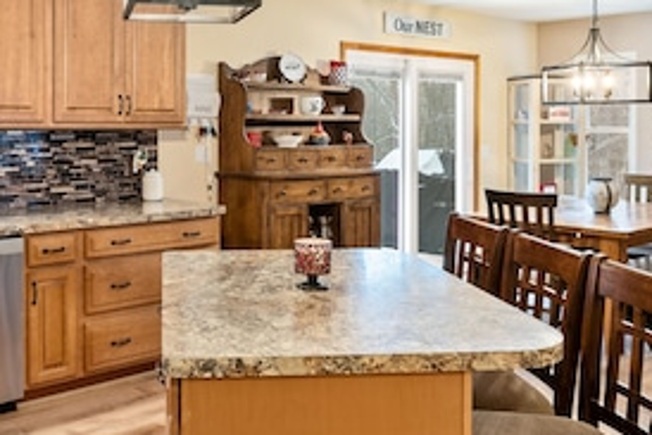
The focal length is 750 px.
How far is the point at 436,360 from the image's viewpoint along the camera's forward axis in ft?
4.99

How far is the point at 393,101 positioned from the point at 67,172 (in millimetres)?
2964

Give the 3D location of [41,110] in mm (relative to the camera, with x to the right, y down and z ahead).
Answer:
(-1472, -549, 3660)

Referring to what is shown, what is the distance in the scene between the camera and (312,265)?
2.03 metres

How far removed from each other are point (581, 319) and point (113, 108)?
275 centimetres

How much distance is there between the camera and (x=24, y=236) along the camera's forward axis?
11.0ft

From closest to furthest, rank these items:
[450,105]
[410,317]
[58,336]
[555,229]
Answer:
[410,317], [58,336], [555,229], [450,105]

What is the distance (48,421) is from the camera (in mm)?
3389

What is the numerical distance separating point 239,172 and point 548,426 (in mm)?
2995

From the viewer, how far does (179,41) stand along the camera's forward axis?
426cm

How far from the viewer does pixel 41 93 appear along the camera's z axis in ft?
12.0

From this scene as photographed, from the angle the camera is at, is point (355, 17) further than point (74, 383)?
Yes

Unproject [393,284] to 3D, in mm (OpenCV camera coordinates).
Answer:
(172, 173, 2124)

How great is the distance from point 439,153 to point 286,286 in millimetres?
4773

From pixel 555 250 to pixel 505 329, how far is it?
60 centimetres

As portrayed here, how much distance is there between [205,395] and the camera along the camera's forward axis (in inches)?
58.1

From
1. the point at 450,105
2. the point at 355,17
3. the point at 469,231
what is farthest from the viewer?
the point at 450,105

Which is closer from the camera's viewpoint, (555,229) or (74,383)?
(74,383)

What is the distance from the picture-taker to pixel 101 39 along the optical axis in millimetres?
3864

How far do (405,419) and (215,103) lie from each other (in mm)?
3522

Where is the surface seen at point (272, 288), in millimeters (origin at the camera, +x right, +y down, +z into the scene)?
(-150, 183, 2012)

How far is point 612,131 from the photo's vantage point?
7.09 metres

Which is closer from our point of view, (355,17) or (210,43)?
(210,43)
